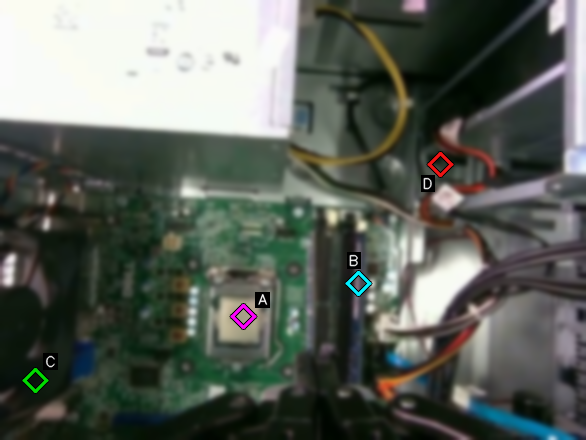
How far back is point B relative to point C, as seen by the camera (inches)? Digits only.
2.9

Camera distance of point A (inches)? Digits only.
10.4

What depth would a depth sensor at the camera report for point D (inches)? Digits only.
11.4

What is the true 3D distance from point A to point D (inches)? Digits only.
7.7

